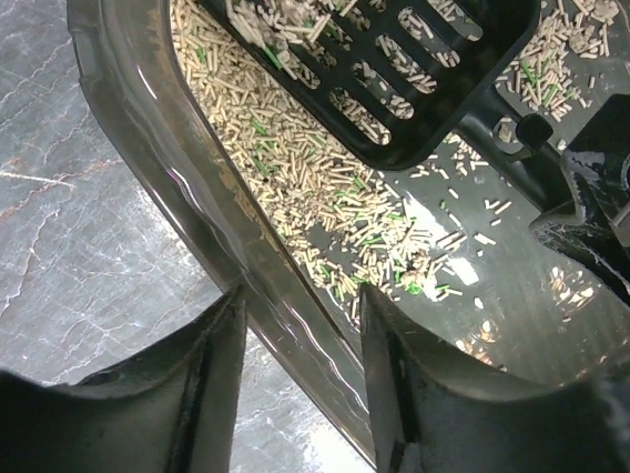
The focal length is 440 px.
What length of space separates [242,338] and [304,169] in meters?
0.102

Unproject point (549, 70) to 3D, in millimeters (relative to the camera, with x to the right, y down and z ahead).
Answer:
(122, -87, 228)

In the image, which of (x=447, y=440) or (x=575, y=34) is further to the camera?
(x=575, y=34)

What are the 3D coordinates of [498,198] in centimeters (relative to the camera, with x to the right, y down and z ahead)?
(10.2, -2.1, 24.2)

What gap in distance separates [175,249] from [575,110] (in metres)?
0.227

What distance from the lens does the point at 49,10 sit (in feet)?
0.616

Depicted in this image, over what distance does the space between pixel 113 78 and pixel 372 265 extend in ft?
0.507

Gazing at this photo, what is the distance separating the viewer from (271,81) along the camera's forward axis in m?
0.203

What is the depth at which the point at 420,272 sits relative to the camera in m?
0.244

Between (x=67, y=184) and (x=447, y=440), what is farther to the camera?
(x=67, y=184)

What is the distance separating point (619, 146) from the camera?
95 mm

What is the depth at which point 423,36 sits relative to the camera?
0.201 metres

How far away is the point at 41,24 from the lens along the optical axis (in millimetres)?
189

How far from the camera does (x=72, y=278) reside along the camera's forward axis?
0.218m

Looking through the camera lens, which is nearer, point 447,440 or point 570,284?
point 447,440

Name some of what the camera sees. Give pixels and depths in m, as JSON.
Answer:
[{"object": "scoop", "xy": [501, 30], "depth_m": 0.192}, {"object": "litter", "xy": [281, 152], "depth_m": 0.214}]

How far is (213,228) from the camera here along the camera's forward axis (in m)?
0.153

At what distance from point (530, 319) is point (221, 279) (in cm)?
20.1
